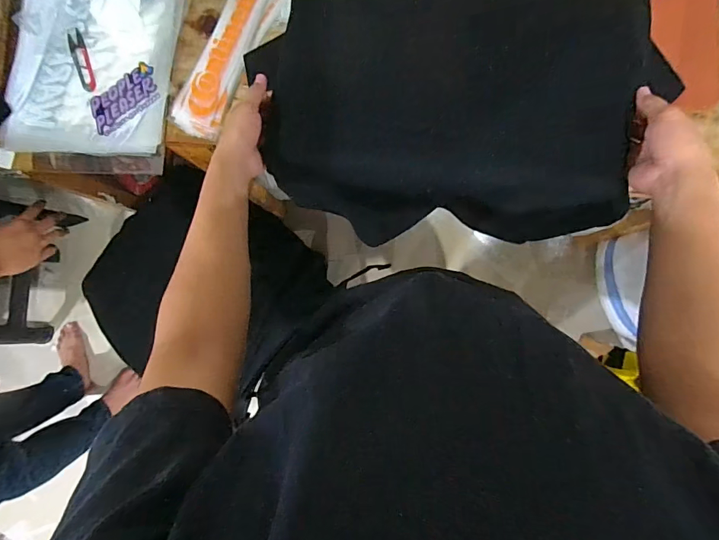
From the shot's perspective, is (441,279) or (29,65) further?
(29,65)

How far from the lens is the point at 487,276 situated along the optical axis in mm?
1460

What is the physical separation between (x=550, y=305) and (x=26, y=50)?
57.80 inches

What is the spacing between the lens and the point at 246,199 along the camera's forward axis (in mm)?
479

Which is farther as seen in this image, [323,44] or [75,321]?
[75,321]

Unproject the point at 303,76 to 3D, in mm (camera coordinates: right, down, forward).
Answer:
(-86, -291, 627)

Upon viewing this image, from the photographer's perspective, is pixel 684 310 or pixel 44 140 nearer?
pixel 684 310

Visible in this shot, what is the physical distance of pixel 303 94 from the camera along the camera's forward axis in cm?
64.0

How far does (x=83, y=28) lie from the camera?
0.691 m

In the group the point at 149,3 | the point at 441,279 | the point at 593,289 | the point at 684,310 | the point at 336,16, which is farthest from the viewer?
the point at 593,289

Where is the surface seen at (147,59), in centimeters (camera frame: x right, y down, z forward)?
(-35.6, -35.2, 67.6)

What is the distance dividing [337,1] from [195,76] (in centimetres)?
26.3

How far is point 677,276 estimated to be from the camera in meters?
0.385

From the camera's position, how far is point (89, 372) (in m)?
1.516

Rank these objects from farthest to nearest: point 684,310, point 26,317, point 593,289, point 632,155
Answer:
point 26,317
point 593,289
point 632,155
point 684,310

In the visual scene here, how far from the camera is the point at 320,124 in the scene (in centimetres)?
66.6

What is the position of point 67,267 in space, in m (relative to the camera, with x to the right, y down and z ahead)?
(-1.130, -0.011, 1.540)

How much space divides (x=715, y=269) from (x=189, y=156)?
0.719 metres

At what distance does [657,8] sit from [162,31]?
72.2 centimetres

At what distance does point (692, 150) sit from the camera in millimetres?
422

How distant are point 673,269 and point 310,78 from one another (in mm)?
513

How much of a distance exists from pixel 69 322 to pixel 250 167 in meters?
1.448

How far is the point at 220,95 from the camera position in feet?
2.176
